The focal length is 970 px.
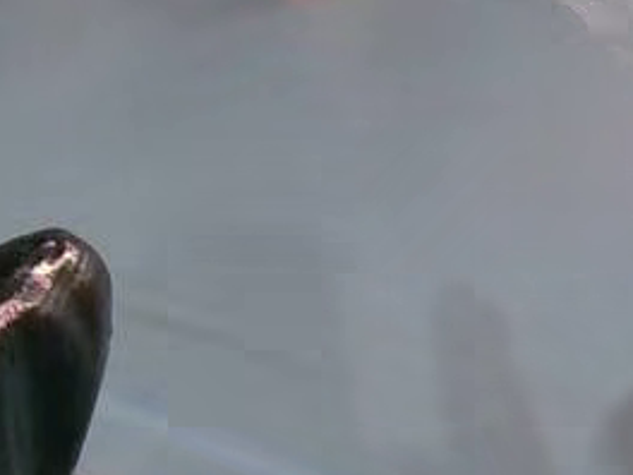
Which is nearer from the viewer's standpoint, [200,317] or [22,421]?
[22,421]

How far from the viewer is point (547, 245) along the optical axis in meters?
0.274

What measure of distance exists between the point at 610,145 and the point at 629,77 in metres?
0.047

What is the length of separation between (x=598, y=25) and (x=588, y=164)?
103mm

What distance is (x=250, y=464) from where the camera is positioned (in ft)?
0.750

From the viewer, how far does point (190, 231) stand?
31.5 centimetres

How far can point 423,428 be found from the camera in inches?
9.00

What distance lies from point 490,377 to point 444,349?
1.6cm

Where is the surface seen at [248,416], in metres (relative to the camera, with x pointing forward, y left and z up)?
(0.241, 0.017, -0.044)

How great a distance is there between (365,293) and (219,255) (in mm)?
53

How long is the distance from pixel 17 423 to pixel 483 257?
0.683 feet

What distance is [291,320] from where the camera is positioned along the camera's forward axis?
0.268 m

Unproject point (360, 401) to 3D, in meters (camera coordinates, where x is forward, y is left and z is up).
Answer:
(0.239, -0.011, -0.040)

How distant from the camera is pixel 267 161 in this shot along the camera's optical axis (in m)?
0.343

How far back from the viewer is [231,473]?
0.231m

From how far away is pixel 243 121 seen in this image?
0.373 m

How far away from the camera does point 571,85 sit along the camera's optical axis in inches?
13.69

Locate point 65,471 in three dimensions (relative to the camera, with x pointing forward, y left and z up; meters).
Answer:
(0.095, 0.024, -0.023)
